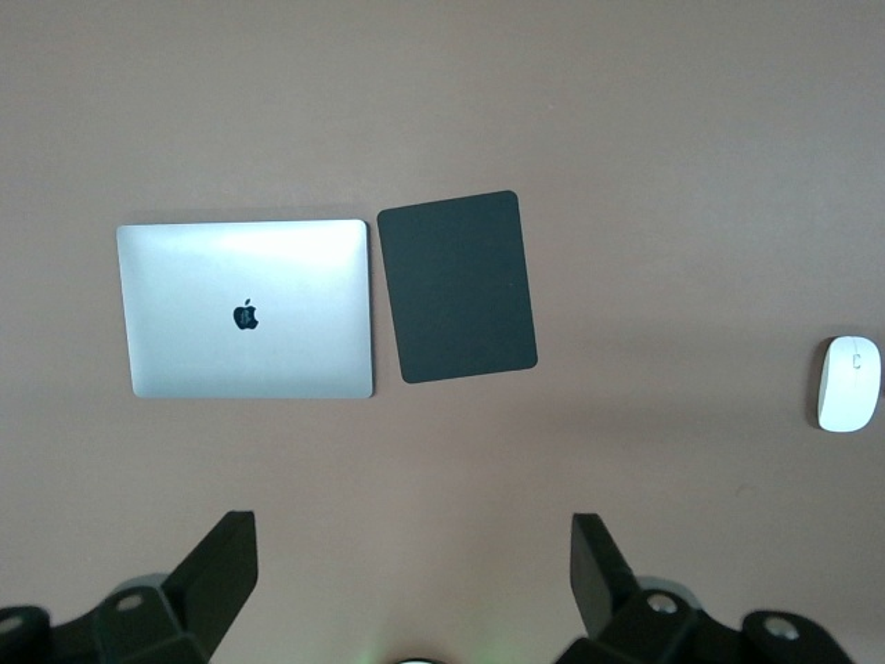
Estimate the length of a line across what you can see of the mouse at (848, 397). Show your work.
Real span ~ 11.2 cm
Edge pixels: (844, 432), (856, 336)
Apparent span = sqrt((856 - 844)**2 + (432 - 336)**2) = 97 px
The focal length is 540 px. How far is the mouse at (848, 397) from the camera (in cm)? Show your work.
Depth = focal length * real span / apparent span = 540 * 11.2 / 97 = 62.4 cm
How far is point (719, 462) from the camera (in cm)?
64.2
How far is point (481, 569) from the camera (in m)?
0.679
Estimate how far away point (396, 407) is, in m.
0.654
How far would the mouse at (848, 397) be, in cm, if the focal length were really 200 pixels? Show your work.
Depth = focal length * real span / apparent span = 200 * 11.2 / 97 = 23.1 cm
